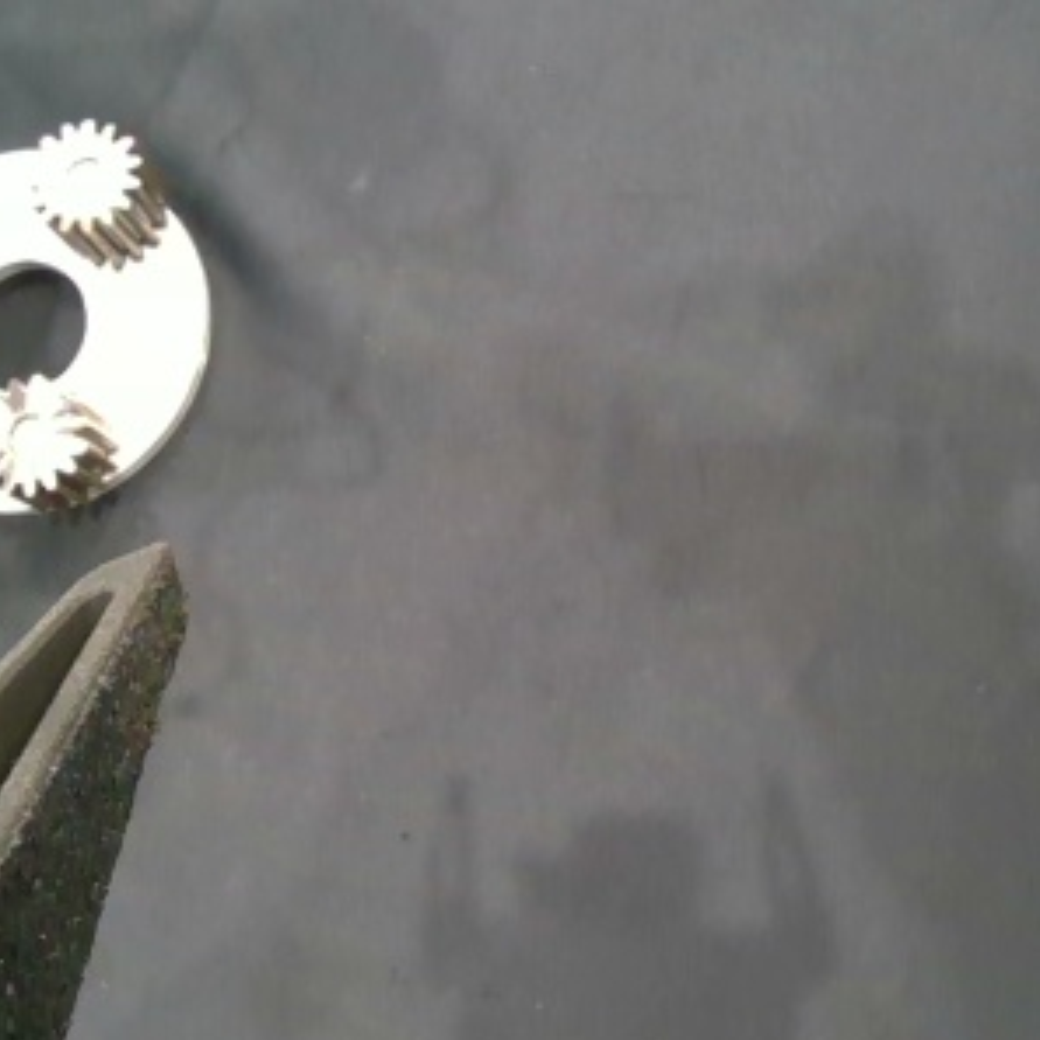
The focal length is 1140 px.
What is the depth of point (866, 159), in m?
0.40
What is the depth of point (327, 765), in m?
0.39
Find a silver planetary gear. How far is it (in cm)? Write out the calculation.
Pixel: (47, 453)
Edge pixels: (0, 419), (103, 485)
Size in the image = sqrt((103 - 0)^2 + (485 - 419)^2) = 122 px
Actual size: about 4.3 cm
Depth = focal length * actual size / size in the image = 1140 * 4.3 / 122 = 40.2 cm
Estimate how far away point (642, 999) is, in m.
0.37
